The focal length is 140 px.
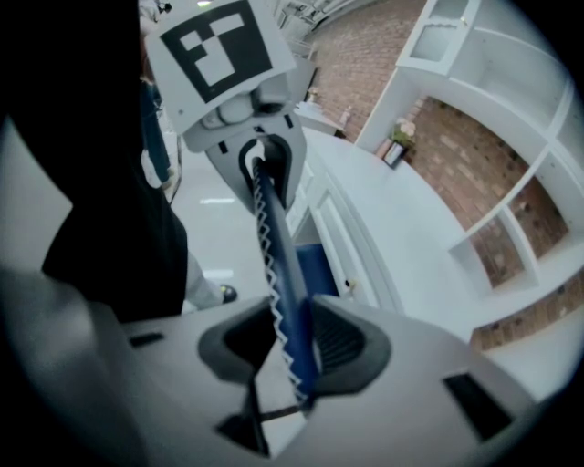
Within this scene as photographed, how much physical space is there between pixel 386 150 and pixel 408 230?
2.230 feet

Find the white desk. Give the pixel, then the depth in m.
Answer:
(383, 229), 0.266 m

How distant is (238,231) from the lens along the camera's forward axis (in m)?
1.009

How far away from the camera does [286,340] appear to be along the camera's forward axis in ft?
0.233

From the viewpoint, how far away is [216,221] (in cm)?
99.5

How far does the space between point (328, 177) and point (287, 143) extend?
10.37 inches

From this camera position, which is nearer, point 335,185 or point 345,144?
point 335,185

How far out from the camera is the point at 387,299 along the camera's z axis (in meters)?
0.198

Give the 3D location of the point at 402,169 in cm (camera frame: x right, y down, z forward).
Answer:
(62.1, -36.2, 63.4)

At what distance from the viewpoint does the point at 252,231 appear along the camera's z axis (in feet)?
3.432

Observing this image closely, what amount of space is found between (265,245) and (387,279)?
0.218 meters

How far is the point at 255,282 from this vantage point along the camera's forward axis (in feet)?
2.743

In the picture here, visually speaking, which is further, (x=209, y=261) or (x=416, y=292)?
(x=209, y=261)

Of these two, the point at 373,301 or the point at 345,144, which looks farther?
the point at 345,144

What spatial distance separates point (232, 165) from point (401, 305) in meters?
0.299

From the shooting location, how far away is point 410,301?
0.576 feet

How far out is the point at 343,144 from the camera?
0.623 m

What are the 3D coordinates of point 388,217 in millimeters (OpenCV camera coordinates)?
(232, -35, 305)
